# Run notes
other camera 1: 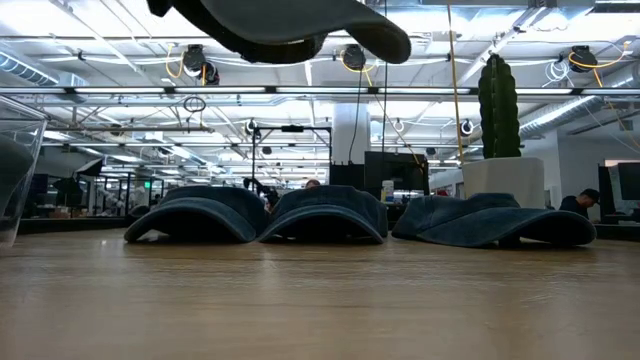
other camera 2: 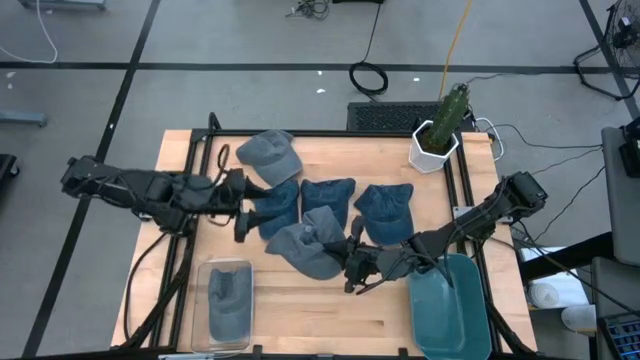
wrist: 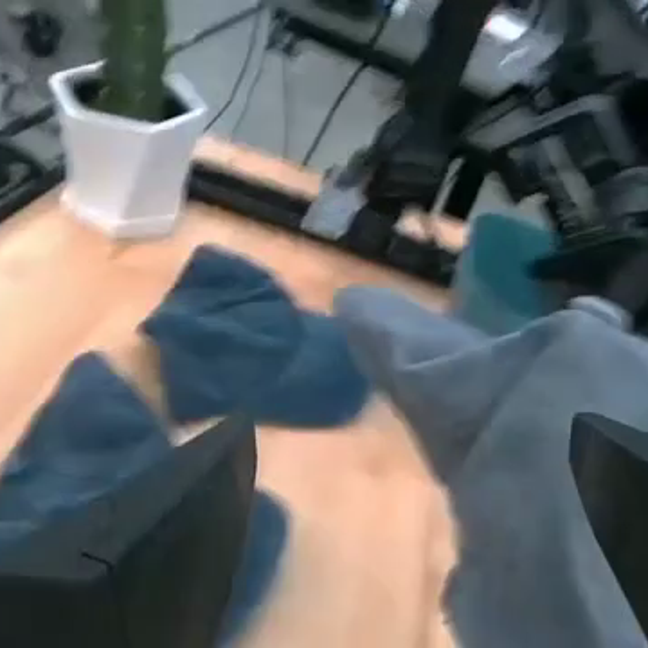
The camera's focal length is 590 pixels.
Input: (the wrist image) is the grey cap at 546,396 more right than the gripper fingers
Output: yes
